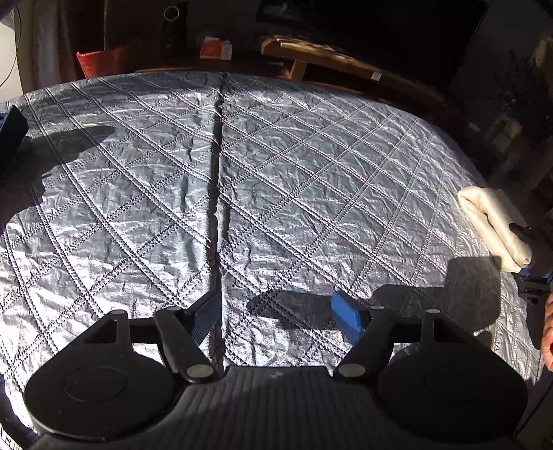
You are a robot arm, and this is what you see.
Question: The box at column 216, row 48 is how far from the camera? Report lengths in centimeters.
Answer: 79.6 centimeters

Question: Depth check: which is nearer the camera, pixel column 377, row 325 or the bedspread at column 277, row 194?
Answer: pixel column 377, row 325

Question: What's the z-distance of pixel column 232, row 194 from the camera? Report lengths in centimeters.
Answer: 24.3 centimeters

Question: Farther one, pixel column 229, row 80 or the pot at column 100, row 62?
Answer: the pot at column 100, row 62

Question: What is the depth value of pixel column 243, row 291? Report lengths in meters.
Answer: 0.189 meters

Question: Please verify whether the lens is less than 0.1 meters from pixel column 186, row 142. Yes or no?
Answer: no

